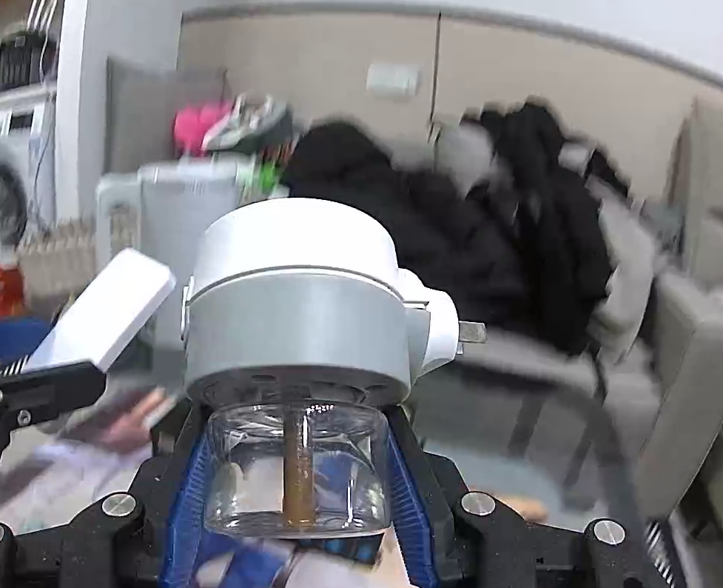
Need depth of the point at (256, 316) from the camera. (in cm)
~8.7cm.
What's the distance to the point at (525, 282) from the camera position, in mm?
~894mm.
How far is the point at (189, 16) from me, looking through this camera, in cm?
~149.2cm.
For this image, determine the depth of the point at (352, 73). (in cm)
~142.9cm.
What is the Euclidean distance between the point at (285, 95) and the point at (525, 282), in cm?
~109.6cm.
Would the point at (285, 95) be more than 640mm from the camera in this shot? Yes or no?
Yes.
